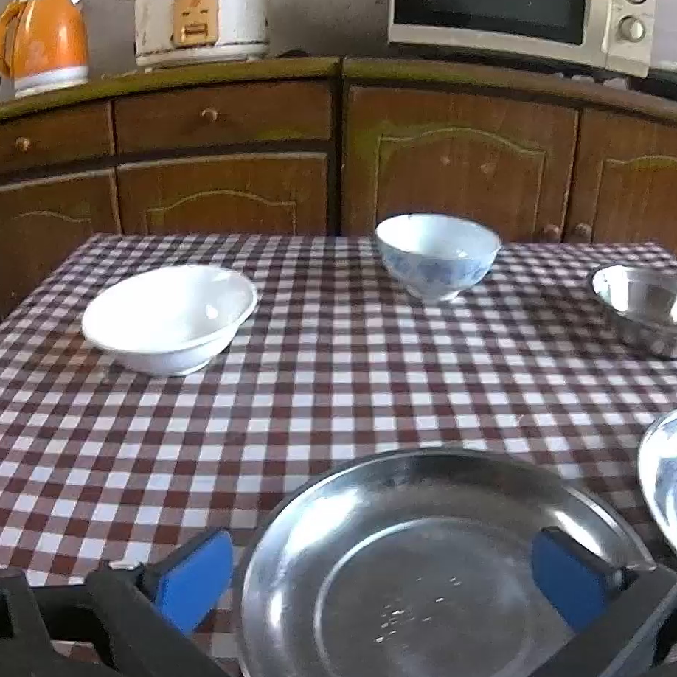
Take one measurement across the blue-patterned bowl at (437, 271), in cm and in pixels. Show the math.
True size ≈ 11.2 cm
Edge pixels: (380, 257), (494, 257)
Apparent size = 494 − 380 = 114 px
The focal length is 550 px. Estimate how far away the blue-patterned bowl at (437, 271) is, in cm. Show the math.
Distance = focal length × true size / apparent size = 550 × 11.2 / 114 = 54.0 cm
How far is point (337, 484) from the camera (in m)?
0.314
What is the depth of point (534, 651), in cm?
25.2
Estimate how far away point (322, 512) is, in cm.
30.5
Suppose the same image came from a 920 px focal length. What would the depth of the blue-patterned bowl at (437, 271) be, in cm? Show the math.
Distance = focal length × true size / apparent size = 920 × 11.2 / 114 = 90.4 cm
